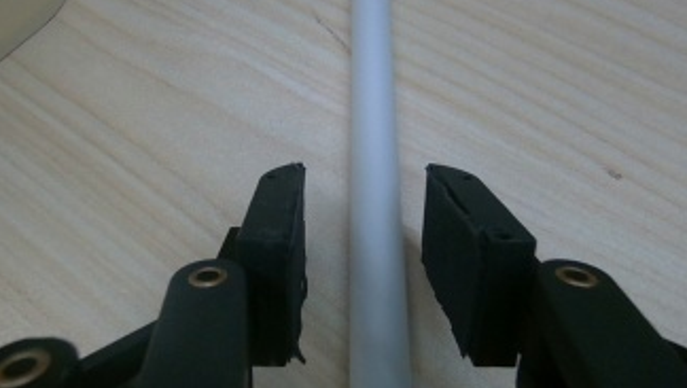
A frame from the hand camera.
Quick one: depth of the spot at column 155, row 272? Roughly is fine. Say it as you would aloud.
One hundred nine millimetres.
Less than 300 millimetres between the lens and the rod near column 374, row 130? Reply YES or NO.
YES.
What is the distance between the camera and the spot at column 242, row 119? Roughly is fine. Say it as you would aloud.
One hundred twenty-eight millimetres.
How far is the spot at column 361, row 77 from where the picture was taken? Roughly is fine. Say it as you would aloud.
One hundred thirty millimetres.
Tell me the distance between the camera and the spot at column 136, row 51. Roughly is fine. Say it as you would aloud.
One hundred thirty-seven millimetres.
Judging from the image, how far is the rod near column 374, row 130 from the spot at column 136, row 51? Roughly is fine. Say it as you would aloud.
Seventy-eight millimetres.
